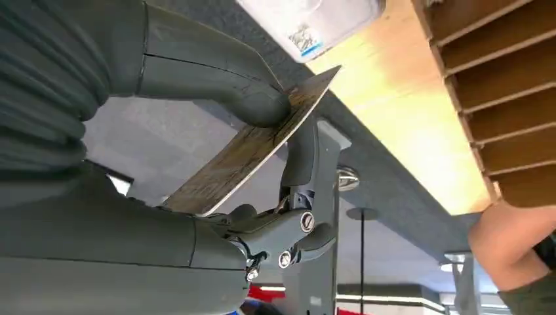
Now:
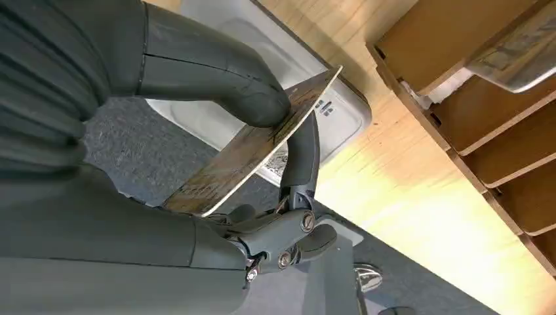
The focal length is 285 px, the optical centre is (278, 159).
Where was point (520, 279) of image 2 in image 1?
[465, 180]
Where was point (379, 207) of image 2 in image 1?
[371, 97]
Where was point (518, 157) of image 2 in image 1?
[477, 54]
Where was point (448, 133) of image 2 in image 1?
[436, 28]
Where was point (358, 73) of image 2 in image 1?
out of view
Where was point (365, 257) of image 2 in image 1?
[348, 162]
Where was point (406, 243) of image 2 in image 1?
[384, 134]
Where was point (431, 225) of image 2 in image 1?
[408, 121]
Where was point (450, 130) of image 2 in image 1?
[438, 26]
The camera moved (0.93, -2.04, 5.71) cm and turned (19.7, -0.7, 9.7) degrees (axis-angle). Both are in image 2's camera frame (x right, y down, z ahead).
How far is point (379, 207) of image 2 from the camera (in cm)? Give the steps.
Match in image 1: (371, 97)
Lens distortion: small
Without the rotation = (371, 97) rotated by (-19.7, 0.7, -9.7) degrees = (369, 181)
Shift in y = 181 − 207 = -26 px
Pixels from centre = 181 − 159 = 22 px
Depth = (focal length × move down − pixels from centre × move ahead) / shift = (285 × (-2.04) − 22 × 5.71) / (-26) = (-581.4 − 125.62) / (-26) = -707.02 / (-26) = 27.2 cm
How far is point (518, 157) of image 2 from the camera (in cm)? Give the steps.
Match in image 1: (477, 54)
Lens distortion: small
Without the rotation = (477, 54) rotated by (-19.7, 0.7, -9.7) degrees = (455, 126)
Shift in x = 455 − 518 = -63 px
Pixels from centre = 455 − 278 = 177 px
Depth = (focal length × move right − pixels from centre × move ahead) / shift = (285 × 0.93 − 177 × 5.71) / (-63) = (265.05 − 1010.67) / (-63) = -745.62 / (-63) = 11.8 cm
